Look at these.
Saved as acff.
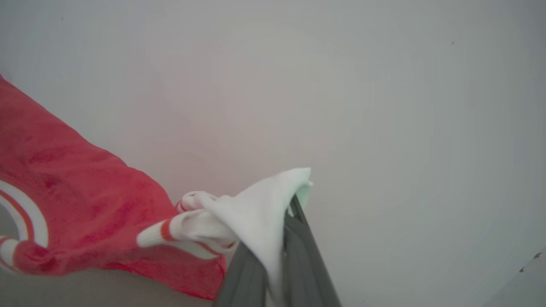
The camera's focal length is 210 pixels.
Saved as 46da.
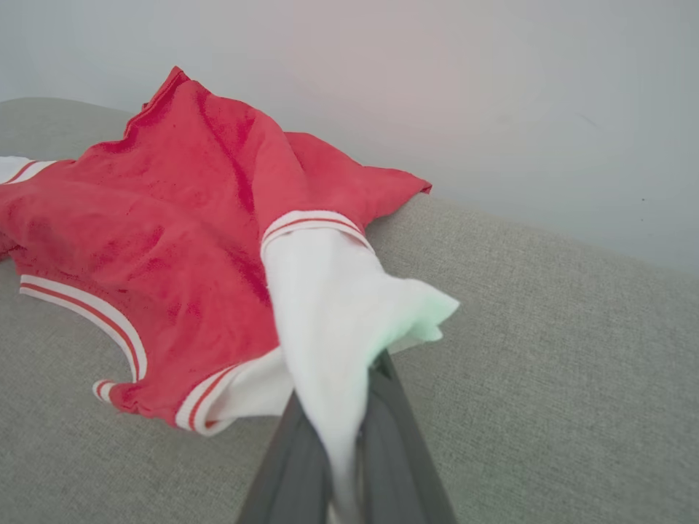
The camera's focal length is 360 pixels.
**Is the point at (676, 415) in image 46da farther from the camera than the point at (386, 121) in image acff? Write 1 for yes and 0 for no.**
0

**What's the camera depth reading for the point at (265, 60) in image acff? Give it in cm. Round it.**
31cm

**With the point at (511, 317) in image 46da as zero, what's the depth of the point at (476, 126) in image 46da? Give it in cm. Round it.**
14cm

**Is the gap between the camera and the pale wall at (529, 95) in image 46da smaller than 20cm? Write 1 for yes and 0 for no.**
0

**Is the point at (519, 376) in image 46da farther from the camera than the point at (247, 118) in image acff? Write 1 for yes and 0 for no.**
0

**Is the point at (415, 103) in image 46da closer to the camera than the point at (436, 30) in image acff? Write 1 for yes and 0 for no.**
0

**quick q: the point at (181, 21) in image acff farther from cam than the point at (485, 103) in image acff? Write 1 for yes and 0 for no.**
1

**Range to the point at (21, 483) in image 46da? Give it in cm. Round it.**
17cm

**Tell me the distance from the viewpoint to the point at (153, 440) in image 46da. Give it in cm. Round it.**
18cm

